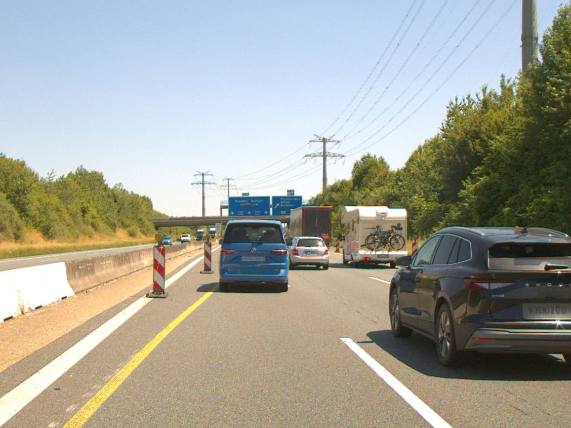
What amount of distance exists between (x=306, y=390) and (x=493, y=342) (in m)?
2.11

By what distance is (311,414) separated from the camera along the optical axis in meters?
6.71

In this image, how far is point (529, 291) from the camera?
27.7 feet

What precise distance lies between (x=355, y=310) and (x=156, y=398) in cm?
917

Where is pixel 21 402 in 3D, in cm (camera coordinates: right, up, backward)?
(-235, -160, -700)

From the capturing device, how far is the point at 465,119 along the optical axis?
77.1 meters

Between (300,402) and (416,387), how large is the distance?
4.53ft

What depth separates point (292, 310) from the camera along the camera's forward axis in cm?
1609

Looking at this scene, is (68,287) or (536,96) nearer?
(68,287)

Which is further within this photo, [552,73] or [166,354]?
[552,73]

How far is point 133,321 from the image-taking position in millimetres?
13651

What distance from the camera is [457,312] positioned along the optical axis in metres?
9.42

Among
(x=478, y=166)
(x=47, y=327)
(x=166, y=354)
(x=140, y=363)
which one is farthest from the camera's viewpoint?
(x=478, y=166)

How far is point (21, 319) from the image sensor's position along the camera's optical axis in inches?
551

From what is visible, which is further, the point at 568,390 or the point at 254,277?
the point at 254,277

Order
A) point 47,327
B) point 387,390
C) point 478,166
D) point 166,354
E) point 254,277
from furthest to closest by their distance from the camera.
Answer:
point 478,166 > point 254,277 > point 47,327 > point 166,354 > point 387,390

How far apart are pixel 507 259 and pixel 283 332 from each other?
4.59 m

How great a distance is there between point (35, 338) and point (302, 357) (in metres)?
4.06

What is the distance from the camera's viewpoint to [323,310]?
52.7ft

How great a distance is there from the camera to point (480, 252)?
9.09 metres

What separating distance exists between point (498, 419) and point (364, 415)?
3.72ft

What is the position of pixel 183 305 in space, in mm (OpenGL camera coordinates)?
(-2122, -1827, -16575)

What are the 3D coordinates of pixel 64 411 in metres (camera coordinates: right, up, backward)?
(-1.90, -1.62, -6.75)
